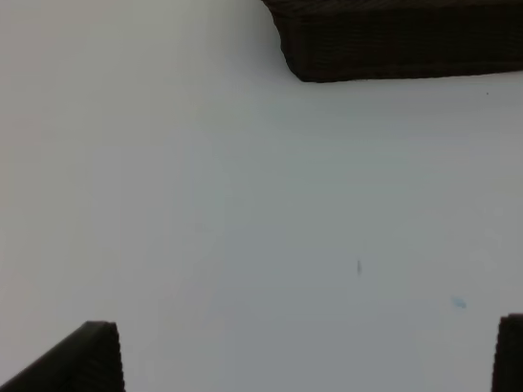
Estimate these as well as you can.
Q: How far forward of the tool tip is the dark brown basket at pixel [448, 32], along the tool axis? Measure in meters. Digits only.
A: 0.398
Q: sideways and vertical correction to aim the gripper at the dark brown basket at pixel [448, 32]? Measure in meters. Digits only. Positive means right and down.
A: (0.130, -0.011)
